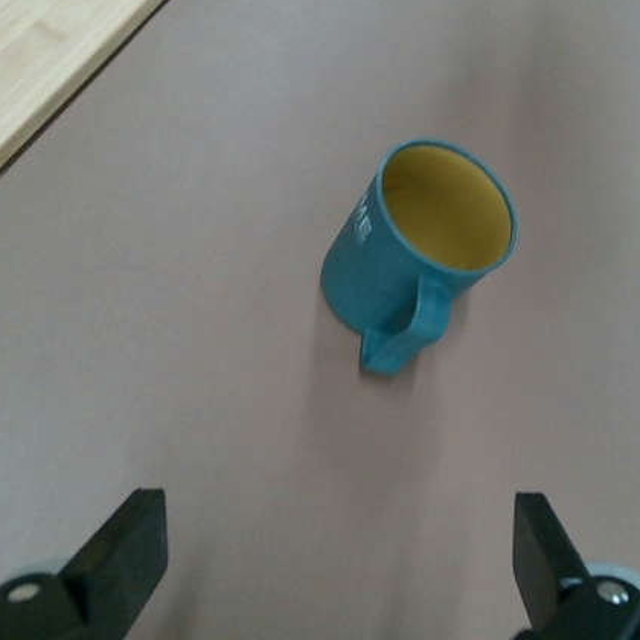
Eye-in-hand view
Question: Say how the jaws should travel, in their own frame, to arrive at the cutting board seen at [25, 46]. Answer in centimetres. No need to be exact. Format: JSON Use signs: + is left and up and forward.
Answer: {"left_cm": 19, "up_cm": 18, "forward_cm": 19}

